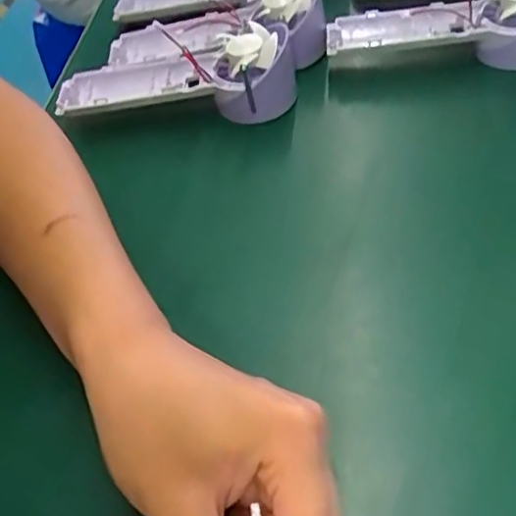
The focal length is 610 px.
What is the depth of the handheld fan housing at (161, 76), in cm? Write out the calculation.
Edge pixels: (54, 112), (292, 51)
Actual size ≈ 17.8 cm
Apparent size = sqrt((292 - 54)^2 + (112 - 51)^2) = 246 px
Distance = focal length * actual size / apparent size = 610 * 17.8 / 246 = 44.1 cm
